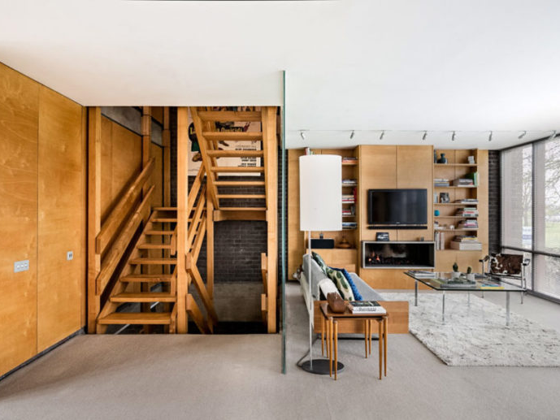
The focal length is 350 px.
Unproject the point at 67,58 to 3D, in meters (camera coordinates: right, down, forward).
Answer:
(-1.75, -1.25, 2.89)

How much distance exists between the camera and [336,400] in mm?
2749

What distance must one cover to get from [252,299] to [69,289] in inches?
142

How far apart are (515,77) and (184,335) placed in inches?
176

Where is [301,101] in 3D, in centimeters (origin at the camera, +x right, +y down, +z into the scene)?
(26, -132, 432)

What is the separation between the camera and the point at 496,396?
2830mm

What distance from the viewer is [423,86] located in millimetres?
3785

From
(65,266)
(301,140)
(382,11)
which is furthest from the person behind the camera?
(301,140)

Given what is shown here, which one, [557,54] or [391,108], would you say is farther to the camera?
[391,108]

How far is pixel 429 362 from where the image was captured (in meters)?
3.46

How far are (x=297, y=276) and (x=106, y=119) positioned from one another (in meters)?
4.27

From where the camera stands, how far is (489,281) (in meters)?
5.17

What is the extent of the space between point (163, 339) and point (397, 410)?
2593mm

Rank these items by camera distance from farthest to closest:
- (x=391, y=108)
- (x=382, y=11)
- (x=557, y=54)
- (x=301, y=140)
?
(x=301, y=140) → (x=391, y=108) → (x=557, y=54) → (x=382, y=11)

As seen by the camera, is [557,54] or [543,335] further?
[543,335]

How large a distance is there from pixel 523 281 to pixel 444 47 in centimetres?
491

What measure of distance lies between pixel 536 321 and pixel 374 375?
2.99 m

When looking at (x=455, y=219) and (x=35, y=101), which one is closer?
(x=35, y=101)

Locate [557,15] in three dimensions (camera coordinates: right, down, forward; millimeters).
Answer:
(1844, -1299, 2395)

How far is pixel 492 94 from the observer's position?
4.04 meters

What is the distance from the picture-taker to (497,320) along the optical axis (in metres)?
4.73

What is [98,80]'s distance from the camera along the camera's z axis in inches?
133

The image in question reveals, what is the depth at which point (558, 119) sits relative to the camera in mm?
4949
